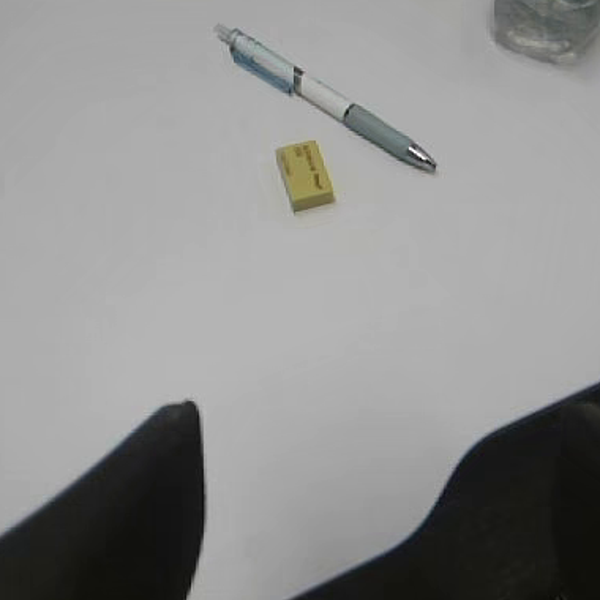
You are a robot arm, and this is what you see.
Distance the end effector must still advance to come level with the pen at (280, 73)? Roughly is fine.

32 centimeters

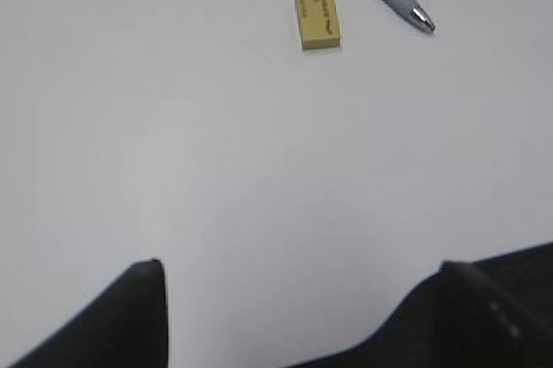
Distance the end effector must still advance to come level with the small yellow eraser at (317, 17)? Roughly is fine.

25 centimeters

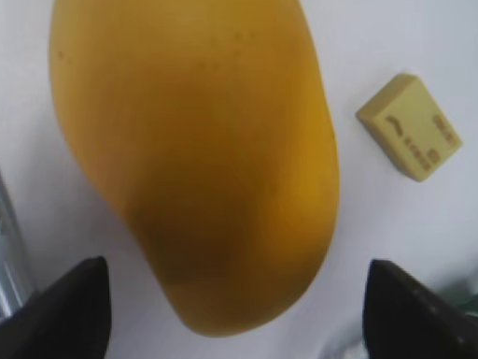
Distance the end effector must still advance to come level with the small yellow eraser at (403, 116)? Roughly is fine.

5 centimeters

